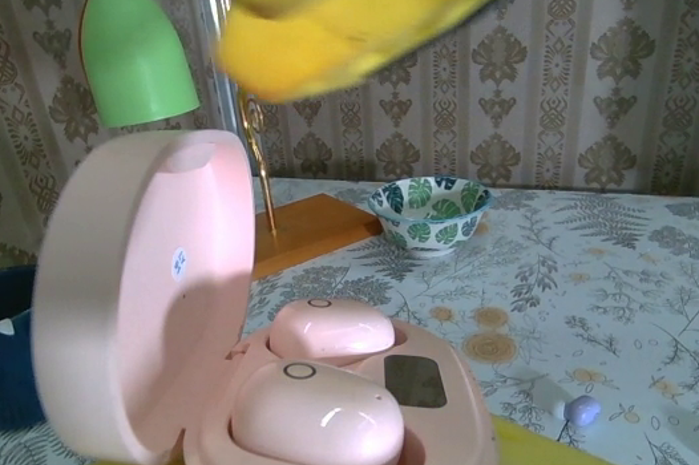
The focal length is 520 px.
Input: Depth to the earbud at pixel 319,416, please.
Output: 0.059 metres, roughly.
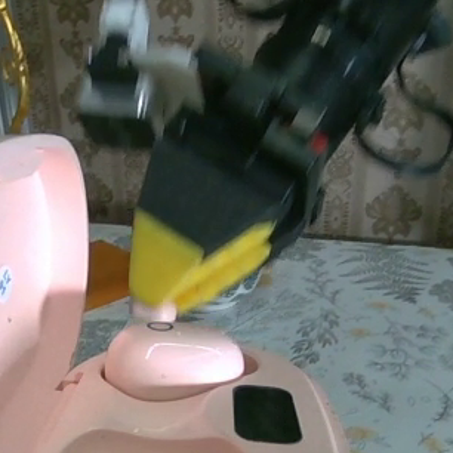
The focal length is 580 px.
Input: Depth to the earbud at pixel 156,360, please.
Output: 0.082 metres, roughly.
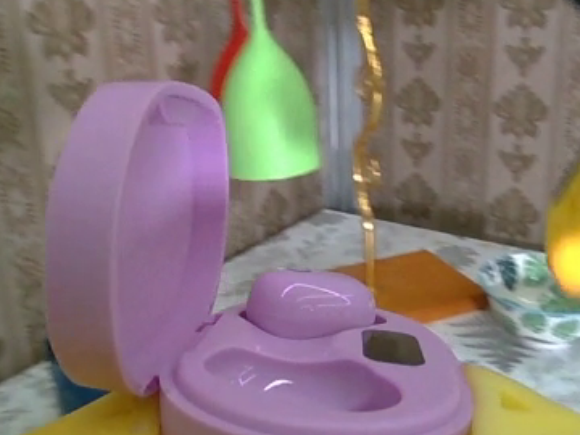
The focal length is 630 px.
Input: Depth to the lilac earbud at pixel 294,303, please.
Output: 0.093 metres, roughly.
